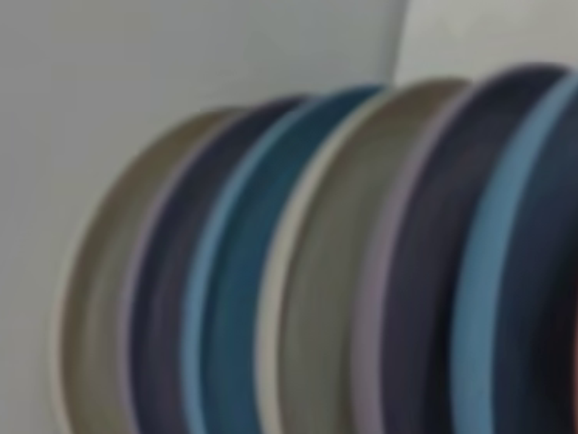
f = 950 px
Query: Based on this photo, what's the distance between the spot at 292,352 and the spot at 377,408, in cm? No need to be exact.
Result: Estimated: 4 cm.
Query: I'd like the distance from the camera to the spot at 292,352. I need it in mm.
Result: I'd say 302 mm.
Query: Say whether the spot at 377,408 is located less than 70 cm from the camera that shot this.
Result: yes
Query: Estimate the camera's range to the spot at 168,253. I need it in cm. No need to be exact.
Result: Around 36 cm.
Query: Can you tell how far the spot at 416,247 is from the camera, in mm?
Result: Looks like 286 mm.
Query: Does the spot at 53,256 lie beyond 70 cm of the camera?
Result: no
